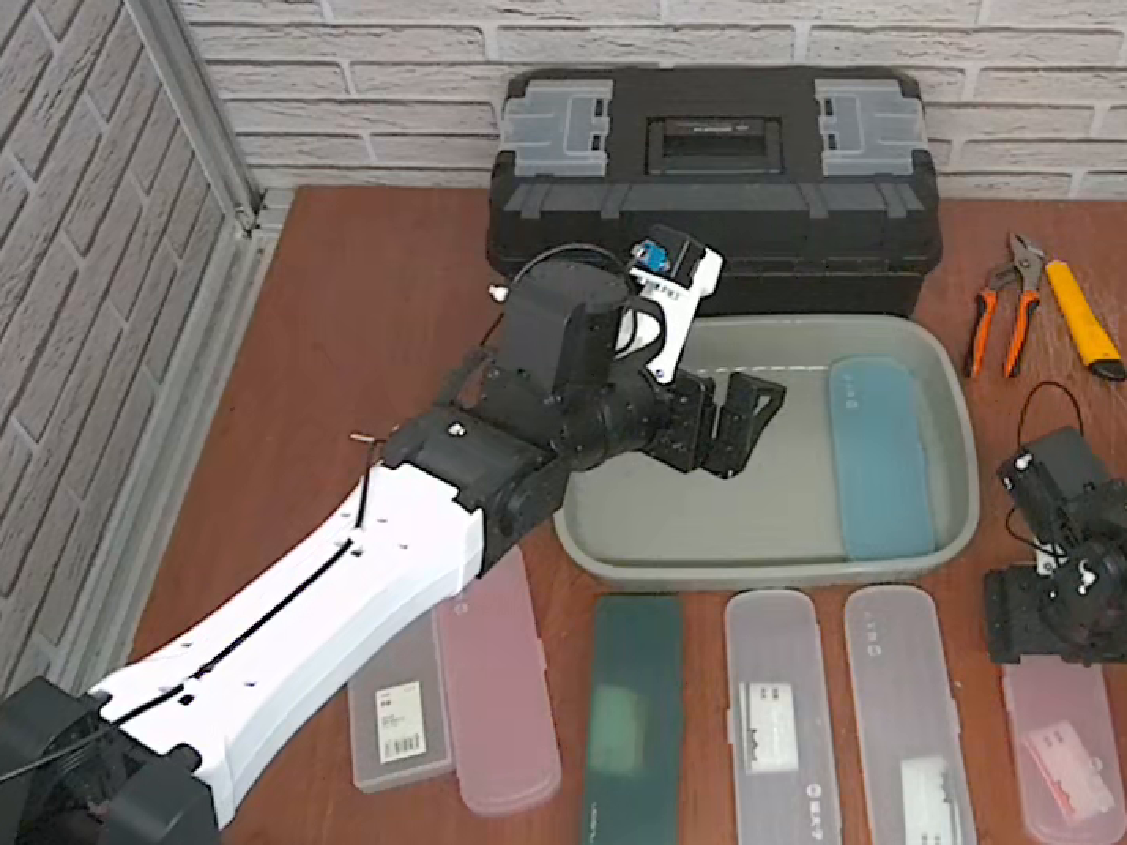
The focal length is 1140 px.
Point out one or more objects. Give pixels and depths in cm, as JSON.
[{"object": "yellow utility knife", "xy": [1096, 347], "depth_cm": 109.7}, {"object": "orange handled pliers", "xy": [1022, 273], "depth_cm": 116.6}]
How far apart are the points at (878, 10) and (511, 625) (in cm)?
65.1
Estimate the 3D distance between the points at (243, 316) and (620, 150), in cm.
43.4
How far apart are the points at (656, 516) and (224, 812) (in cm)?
55.8
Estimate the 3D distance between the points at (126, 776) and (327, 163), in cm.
88.6
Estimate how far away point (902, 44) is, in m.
1.12
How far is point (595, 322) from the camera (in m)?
0.63
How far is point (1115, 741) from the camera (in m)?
0.86
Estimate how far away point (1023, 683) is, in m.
0.89
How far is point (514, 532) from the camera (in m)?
0.59
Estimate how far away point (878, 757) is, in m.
0.86
